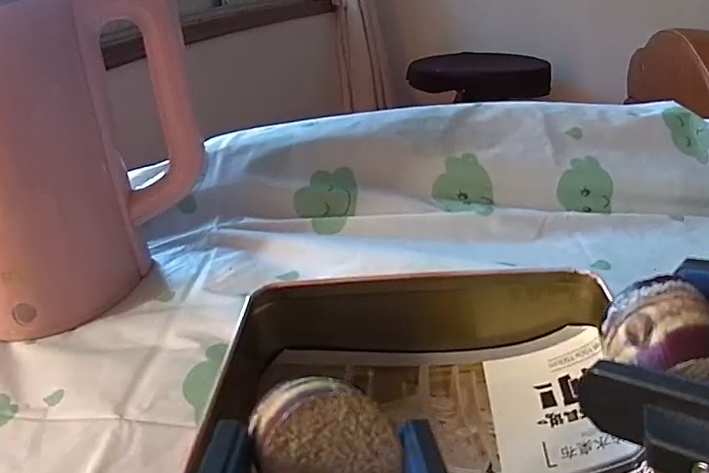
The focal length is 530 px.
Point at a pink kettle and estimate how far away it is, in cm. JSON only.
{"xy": [45, 161], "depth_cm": 26.7}
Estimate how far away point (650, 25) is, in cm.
179.8
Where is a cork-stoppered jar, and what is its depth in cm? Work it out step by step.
Position in the image: (326, 453)
Endpoints: (256, 466), (398, 437)
Apparent size = √((398 - 256)² + (466 - 437)²) = 145 px
Physical size ≈ 3.1 cm
Distance from the camera = focal length × physical size / apparent size = 530 × 3.1 / 145 = 11.3 cm
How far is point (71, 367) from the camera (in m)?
0.268
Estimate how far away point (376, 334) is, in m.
0.235
